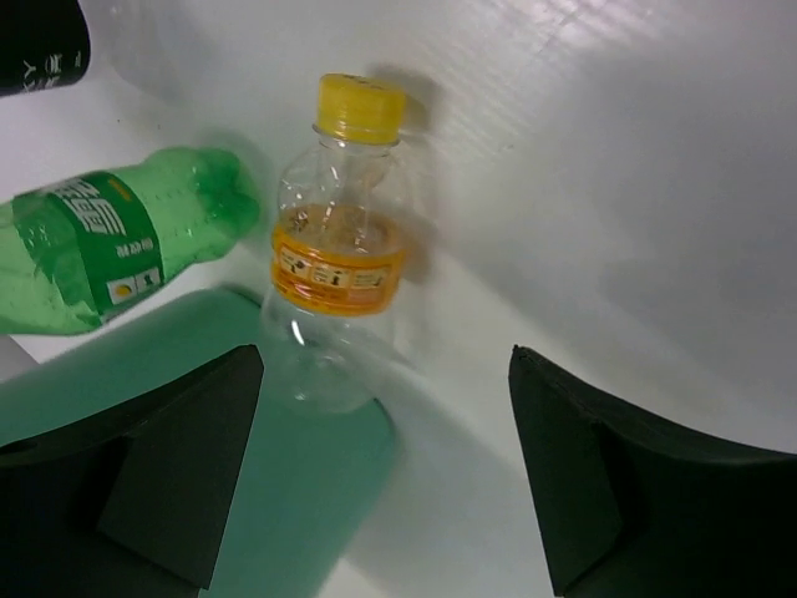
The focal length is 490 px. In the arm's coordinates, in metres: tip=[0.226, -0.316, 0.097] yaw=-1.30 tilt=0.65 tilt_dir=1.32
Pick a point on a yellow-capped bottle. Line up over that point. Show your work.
Yellow-capped bottle: pixel (339, 246)
Going straight down, the gripper lands at: (495, 253)
Offset right in the image: about -0.047 m
Offset up in the image: about 0.010 m
Image right, in the arm's axes = (cos(yaw), sin(yaw)) = (cos(-1.30), sin(-1.30)) = (0.267, -0.964)
Image up, in the arm's axes = (-sin(yaw), cos(yaw)) = (0.964, 0.267)
Move = offset right * image right + offset up * image up = -0.047 * (0.267, -0.964) + 0.010 * (0.964, 0.267) = (-0.003, 0.048) m
New position = tip + move = (0.226, -0.316) + (-0.003, 0.048) = (0.223, -0.268) m
Length of the move = sqrt((-0.003)^2 + 0.048^2) = 0.048 m
Lined up before the move (within 0.02 m)? 0.048 >= 0.02, so no
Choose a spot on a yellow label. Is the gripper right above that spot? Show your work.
Yellow label: pixel (321, 280)
Going straight down, the gripper lands at: (495, 253)
Offset right in the image: about -0.049 m
Offset up in the image: about -0.002 m
Image right, in the arm's axes = (cos(yaw), sin(yaw)) = (cos(-1.30), sin(-1.30)) = (0.267, -0.964)
Image up, in the arm's axes = (-sin(yaw), cos(yaw)) = (0.964, 0.267)
Move = offset right * image right + offset up * image up = -0.049 * (0.267, -0.964) + (-0.002) * (0.964, 0.267) = (-0.015, 0.047) m
New position = tip + move = (0.226, -0.316) + (-0.015, 0.047) = (0.211, -0.269) m
Length of the move = sqrt((-0.015)^2 + 0.047^2) = 0.049 m
Lined up (within 0.02 m)? 0.049 >= 0.02, so no
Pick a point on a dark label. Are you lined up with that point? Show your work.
Dark label: pixel (45, 55)
Going straight down, the gripper lands at: (495, 253)
Offset right in the image: about -0.195 m
Offset up in the image: about 0.073 m
Image right, in the arm's axes = (cos(yaw), sin(yaw)) = (cos(-1.30), sin(-1.30)) = (0.267, -0.964)
Image up, in the arm's axes = (-sin(yaw), cos(yaw)) = (0.964, 0.267)
Move = offset right * image right + offset up * image up = -0.195 * (0.267, -0.964) + 0.073 * (0.964, 0.267) = (0.018, 0.207) m
New position = tip + move = (0.226, -0.316) + (0.018, 0.207) = (0.244, -0.109) m
Length of the move = sqrt(0.018^2 + 0.207^2) = 0.208 m
Lined up (within 0.02 m)? 0.208 >= 0.02, so no
